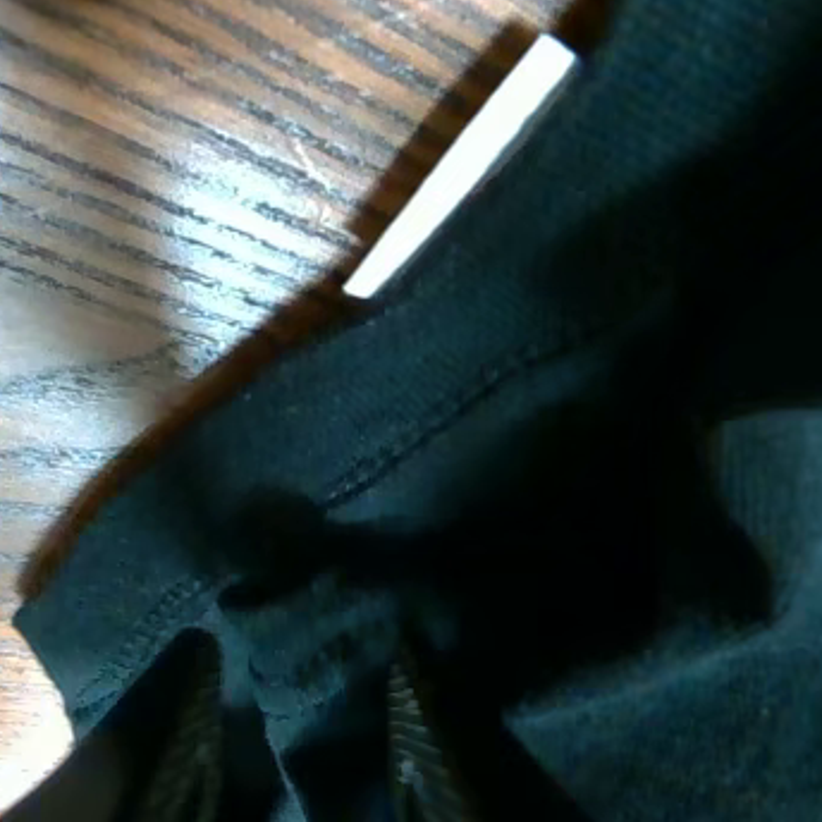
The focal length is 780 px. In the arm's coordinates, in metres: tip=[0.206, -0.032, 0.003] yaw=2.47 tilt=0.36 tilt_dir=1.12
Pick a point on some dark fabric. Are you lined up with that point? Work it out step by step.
Dark fabric: at (660, 467)
Where the gripper would land: (302, 630)
Error right in the image ≈ 0.039 m
Error up in the image ≈ 0.026 m
Image right, in the arm's axes = (cos(yaw), sin(yaw)) = (cos(2.47), sin(2.47)) = (-0.783, 0.622)
Image up, in the arm's axes = (-sin(yaw), cos(yaw)) = (-0.622, -0.783)
Move = error right × image right + error up × image up = 0.039 × (-0.783, 0.622) + 0.026 × (-0.622, -0.783) = (-0.047, 0.004) m
Target = tip + move = (0.206, -0.032) + (-0.047, 0.004) = (0.159, -0.028) m
Distance to move = √((-0.047)² + 0.004²) = 0.047 m
Lined up (within 0.02 m)? 0.047 ≥ 0.02, so no
